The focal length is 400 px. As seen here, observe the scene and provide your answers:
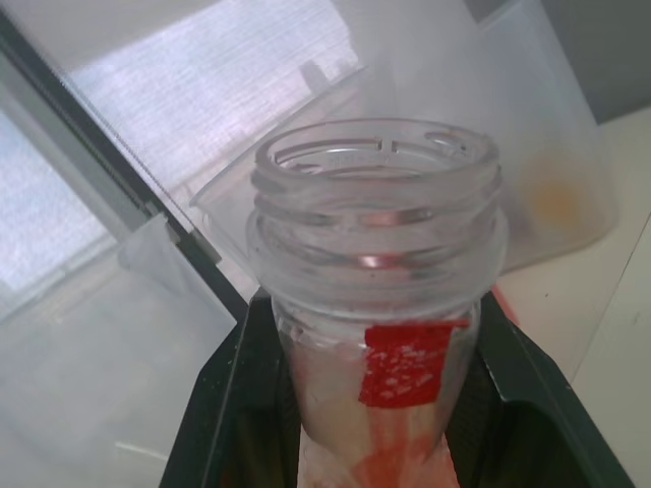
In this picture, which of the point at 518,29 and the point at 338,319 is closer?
the point at 338,319

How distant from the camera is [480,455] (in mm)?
63

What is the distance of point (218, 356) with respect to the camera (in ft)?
0.211

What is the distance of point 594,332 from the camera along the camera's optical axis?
0.305 meters

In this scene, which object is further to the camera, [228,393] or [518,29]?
[518,29]

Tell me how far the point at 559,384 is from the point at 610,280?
1.149ft

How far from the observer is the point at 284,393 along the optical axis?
0.062 metres

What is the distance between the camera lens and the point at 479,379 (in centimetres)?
6.2

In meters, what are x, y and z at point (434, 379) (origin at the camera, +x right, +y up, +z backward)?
(0.016, -0.020, -0.058)

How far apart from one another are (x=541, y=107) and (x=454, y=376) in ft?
1.152

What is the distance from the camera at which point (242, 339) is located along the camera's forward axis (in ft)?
0.216

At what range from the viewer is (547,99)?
339mm

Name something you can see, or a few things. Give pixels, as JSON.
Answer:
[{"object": "uncapped juice bottle", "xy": [377, 295]}]

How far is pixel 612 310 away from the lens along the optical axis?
312mm

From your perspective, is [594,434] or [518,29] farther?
[518,29]

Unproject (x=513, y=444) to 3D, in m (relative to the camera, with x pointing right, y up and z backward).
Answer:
(0.029, -0.031, -0.060)

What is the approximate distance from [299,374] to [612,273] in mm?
383
